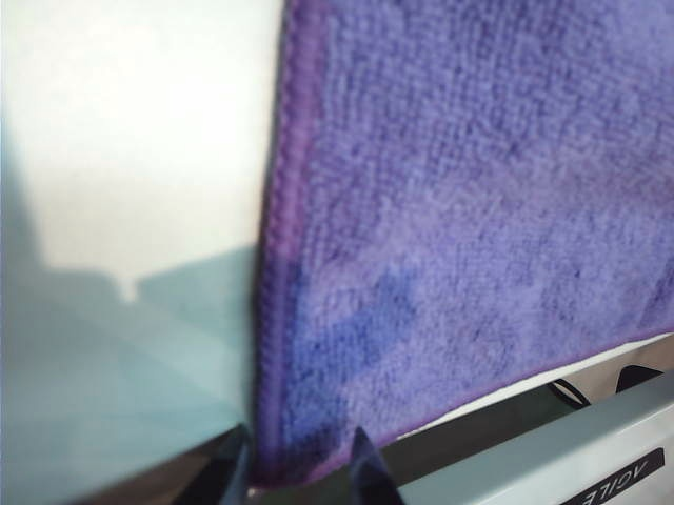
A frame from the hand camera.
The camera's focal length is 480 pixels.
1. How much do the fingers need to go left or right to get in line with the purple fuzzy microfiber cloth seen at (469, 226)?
Right: 3.7 cm
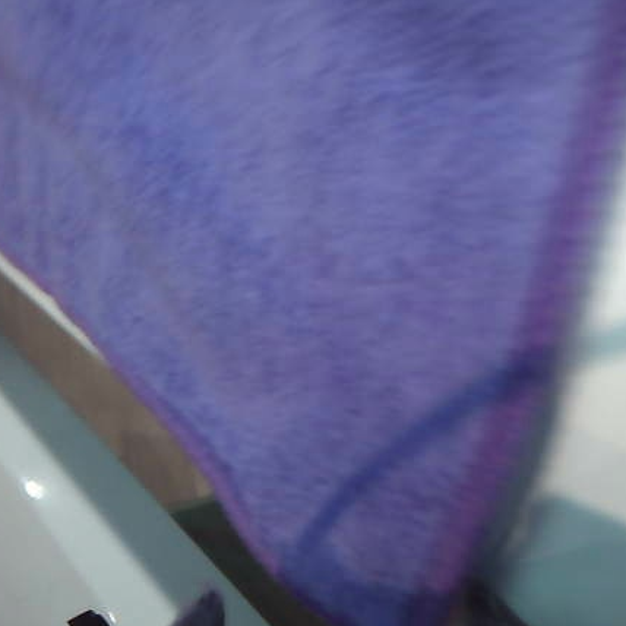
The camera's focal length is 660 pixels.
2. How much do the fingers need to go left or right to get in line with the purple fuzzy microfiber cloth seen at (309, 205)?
Left: 0.8 cm
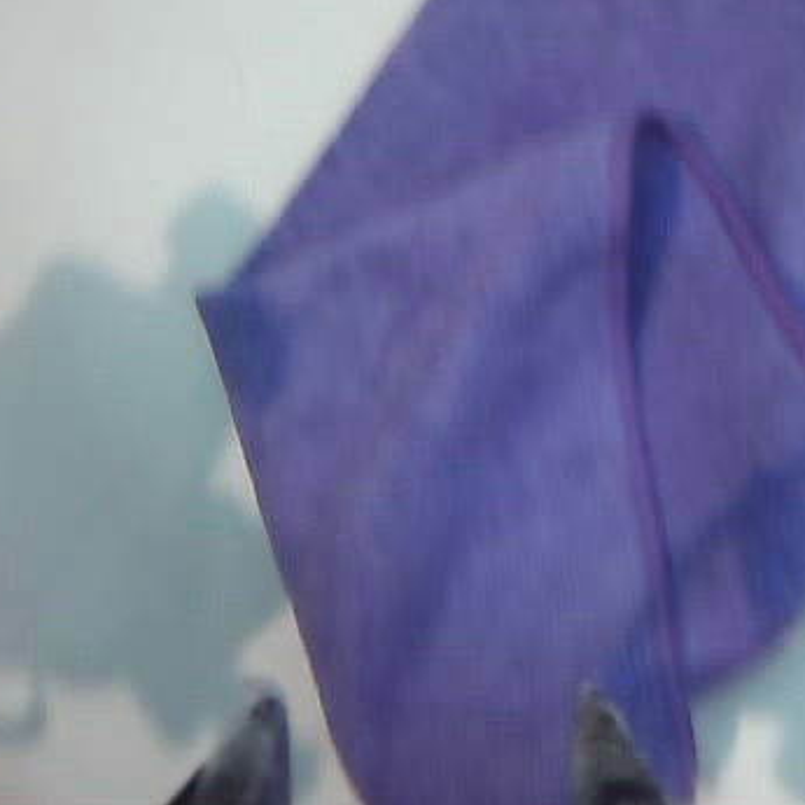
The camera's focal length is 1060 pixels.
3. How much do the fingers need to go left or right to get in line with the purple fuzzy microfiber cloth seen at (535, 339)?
Right: 0.6 cm
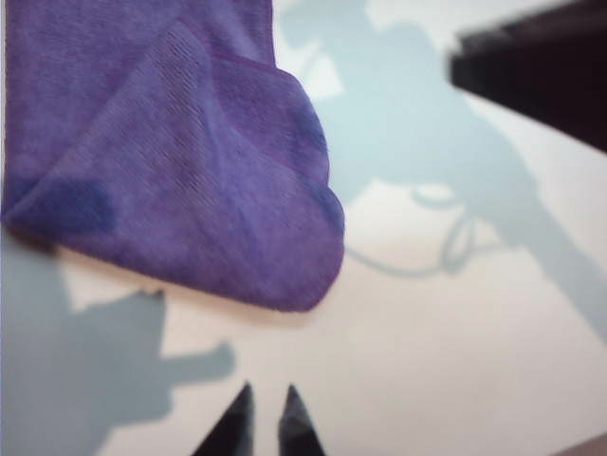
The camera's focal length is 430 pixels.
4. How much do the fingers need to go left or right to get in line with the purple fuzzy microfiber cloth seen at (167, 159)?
Left: 6.8 cm
